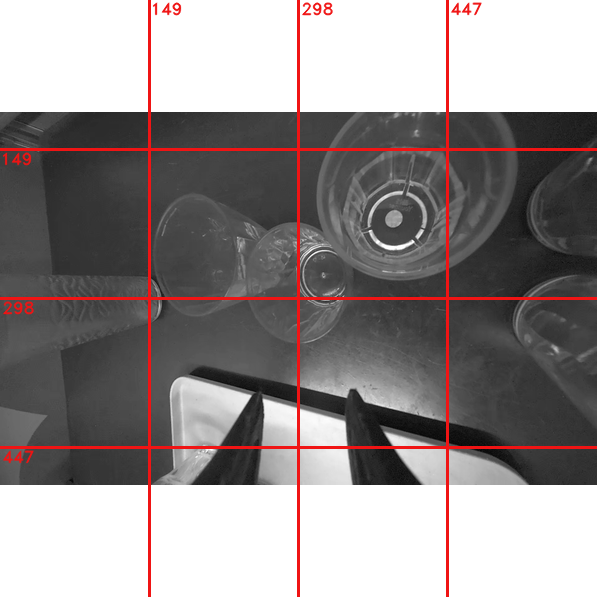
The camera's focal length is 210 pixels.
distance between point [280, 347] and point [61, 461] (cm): 64.8
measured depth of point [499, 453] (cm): 16.1
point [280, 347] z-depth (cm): 23.2
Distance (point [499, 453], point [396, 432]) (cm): 7.2
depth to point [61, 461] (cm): 47.3
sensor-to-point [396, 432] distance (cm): 18.5
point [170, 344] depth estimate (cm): 30.7
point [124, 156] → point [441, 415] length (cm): 50.6
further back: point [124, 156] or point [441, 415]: point [124, 156]
